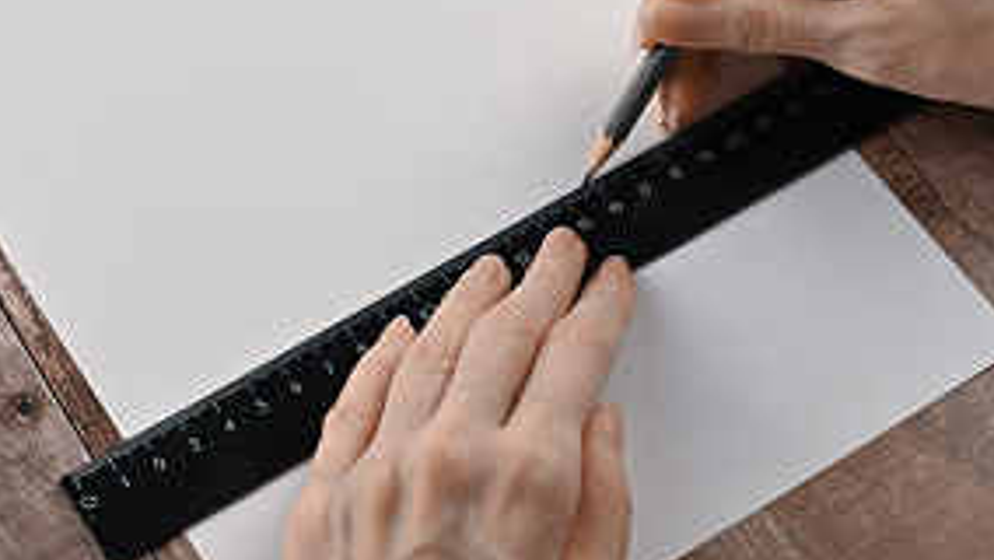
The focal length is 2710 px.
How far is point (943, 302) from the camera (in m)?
0.740
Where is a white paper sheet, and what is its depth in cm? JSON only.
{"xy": [362, 110], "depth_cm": 76.0}
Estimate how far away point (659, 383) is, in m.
0.726
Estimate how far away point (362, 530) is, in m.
0.682
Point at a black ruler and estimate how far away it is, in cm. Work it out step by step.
Position in the image: (323, 358)
Edge pixels: (85, 519), (869, 85)
Apparent span = √((869 − 85)² + (519 − 85)²) = 896 px
Real span ≈ 24.3 cm
Distance from the camera = focal length × real span / apparent span = 2710 × 24.3 / 896 = 73.5 cm
